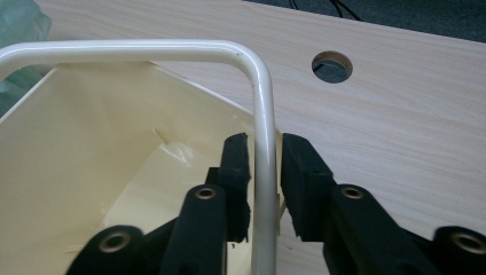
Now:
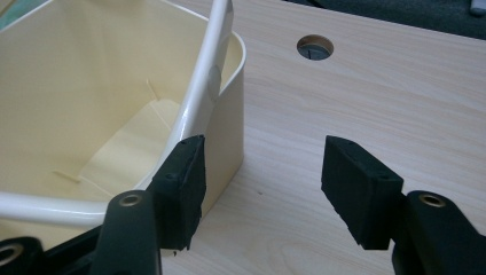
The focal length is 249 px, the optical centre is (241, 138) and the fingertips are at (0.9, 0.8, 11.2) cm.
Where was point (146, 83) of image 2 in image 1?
[152, 131]
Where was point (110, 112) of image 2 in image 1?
[117, 169]
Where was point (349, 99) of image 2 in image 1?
[374, 129]
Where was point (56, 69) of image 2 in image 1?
[53, 145]
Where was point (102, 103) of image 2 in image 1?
[107, 163]
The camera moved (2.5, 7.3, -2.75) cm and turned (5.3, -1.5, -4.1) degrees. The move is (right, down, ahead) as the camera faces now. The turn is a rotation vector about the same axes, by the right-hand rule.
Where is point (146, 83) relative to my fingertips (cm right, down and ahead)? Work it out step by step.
In image 1: (152, 131)
Lens distortion: small
Corrected for the turn = (152, 131) rotated by (-5.3, 1.5, 4.1) degrees = (159, 148)
Shift in y = 148 − 83 = 65 px
Pixels from centre = 148 − 138 = 10 px
Depth = (focal length × move down − pixels from centre × move ahead) / shift = (249 × 7.3 − 10 × (-2.75)) / 65 = (1817.7 − (-27.5)) / 65 = 1845.2 / 65 = 28.4 cm
Right of the camera = (x − centre x) × depth / focal length = (146 − 241) × 28.4 / 249 = -10.8 cm
Down from the camera = (y − centre y) × depth / focal length = (83 − 138) × 28.4 / 249 = -6.3 cm
From the fingertips = (right, down, depth) − fingertips = (-10.8, -6.3, 28.4) − (0.9, 0.8, 11.2) = (-11.7, -7.1, 17.2) cm
Would the fingertips close on that exact spot? no
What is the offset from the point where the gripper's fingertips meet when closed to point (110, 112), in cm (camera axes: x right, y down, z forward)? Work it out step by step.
In image 1: (117, 169)
Lens distortion: small
Corrected for the turn = (117, 169) rotated by (-5.3, 1.5, 4.1) degrees = (121, 183)
Shift in y = 183 − 112 = 71 px
Pixels from centre = 183 − 138 = 45 px
Depth = (focal length × move down − pixels from centre × move ahead) / shift = (249 × 7.3 − 45 × (-2.75)) / 71 = (1817.7 − (-123.75)) / 71 = 1941.45 / 71 = 27.3 cm
Right of the camera = (x − centre x) × depth / focal length = (110 − 241) × 27.3 / 249 = -14.4 cm
Down from the camera = (y − centre y) × depth / focal length = (112 − 138) × 27.3 / 249 = -2.9 cm
From the fingertips = (right, down, depth) − fingertips = (-14.4, -2.9, 27.3) − (0.9, 0.8, 11.2) = (-15.3, -3.7, 16.1) cm
Would the fingertips close on that exact spot? no
